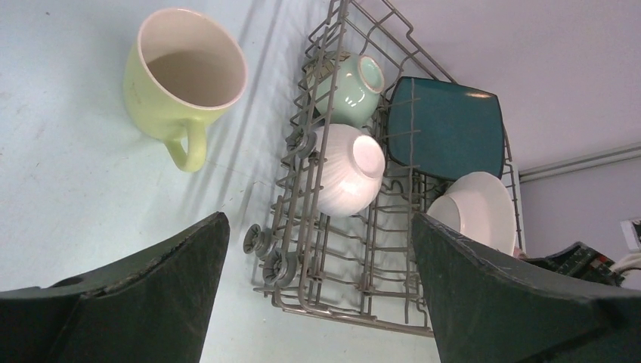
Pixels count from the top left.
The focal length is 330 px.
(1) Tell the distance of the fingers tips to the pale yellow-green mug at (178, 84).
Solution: 234 millimeters
